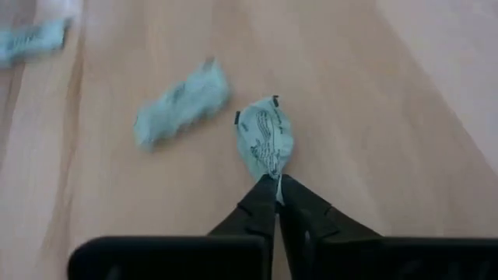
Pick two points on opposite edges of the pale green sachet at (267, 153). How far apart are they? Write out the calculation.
True size: about 2.4 cm
Edges: (246, 164), (292, 141)
Size in pixels = sqrt((292 - 246)^2 + (164 - 141)^2) = 51 px
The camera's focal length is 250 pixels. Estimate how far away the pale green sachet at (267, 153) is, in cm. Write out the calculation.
Distance = focal length * true size / size in pixels = 250 * 2.4 / 51 = 11.8 cm
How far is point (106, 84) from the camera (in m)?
0.155
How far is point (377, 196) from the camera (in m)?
0.103
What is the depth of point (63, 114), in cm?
15.2
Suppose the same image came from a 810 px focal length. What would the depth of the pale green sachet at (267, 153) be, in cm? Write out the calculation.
Distance = focal length * true size / size in pixels = 810 * 2.4 / 51 = 38.1 cm
